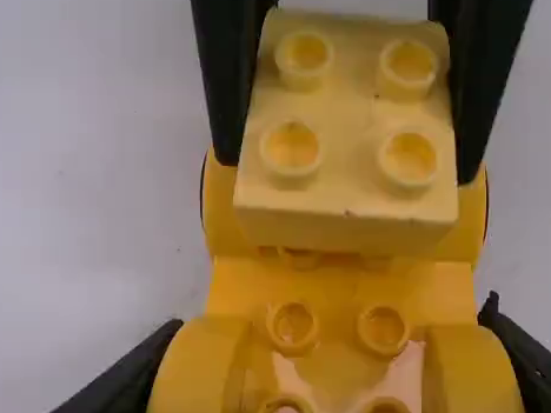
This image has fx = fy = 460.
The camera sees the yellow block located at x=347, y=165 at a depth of seven centimetres.
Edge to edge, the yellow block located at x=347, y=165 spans three centimetres.
